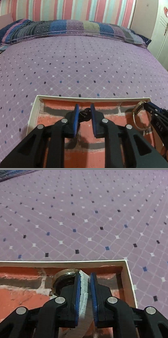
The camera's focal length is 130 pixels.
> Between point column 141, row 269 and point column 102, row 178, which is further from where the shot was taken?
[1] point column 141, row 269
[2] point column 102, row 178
2
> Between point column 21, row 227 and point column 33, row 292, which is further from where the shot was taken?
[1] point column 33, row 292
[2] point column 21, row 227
2
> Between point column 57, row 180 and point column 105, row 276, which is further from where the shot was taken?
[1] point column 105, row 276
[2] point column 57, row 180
2
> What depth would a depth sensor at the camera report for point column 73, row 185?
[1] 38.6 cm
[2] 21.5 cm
1
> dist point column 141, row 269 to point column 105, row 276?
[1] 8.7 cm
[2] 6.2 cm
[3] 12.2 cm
2
